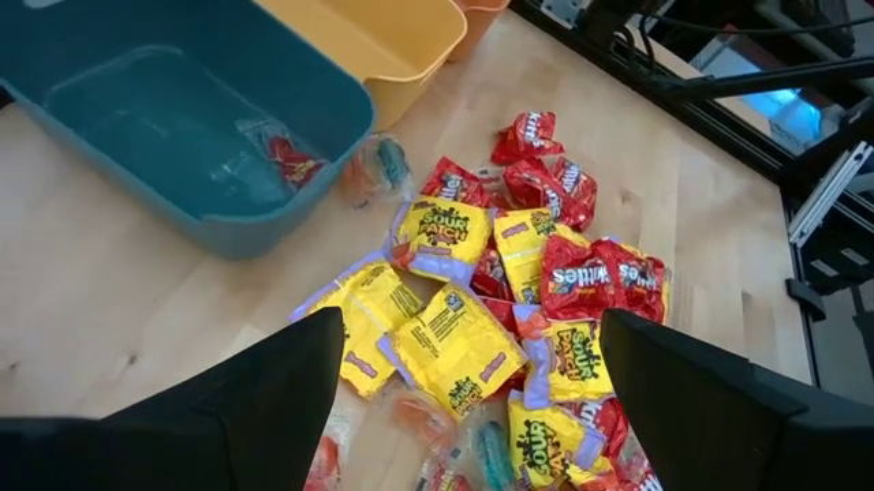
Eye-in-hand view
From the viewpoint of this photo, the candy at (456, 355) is 11.9in away.
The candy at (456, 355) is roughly 2.8in across.
